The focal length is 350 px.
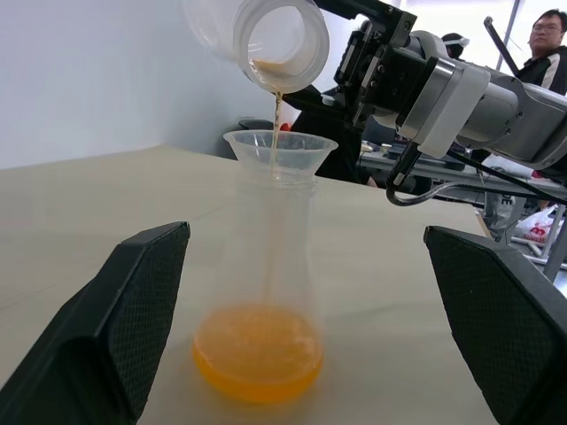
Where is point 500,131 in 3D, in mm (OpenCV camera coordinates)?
(148, -56, 234)

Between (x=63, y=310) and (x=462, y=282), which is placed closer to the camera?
(x=63, y=310)

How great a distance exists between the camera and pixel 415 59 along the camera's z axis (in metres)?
0.189

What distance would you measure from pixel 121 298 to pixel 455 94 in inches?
7.64

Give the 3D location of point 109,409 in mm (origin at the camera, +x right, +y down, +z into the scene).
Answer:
(-32, 36, 63)

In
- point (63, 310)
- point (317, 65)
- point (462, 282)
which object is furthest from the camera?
point (317, 65)

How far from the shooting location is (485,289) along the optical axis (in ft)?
0.237

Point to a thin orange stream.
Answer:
[275, 110]

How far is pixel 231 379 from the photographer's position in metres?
0.209

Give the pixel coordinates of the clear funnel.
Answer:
[281,146]

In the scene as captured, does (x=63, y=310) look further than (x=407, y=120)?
No

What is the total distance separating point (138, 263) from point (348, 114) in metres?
0.184

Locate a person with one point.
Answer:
[545, 30]

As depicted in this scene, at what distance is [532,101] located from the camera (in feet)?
0.746

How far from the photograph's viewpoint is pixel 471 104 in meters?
0.191

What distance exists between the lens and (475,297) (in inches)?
2.96

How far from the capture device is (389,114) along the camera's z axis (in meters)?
0.208

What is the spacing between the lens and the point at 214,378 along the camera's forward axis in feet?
0.704

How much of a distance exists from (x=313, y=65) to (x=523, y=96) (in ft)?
0.470
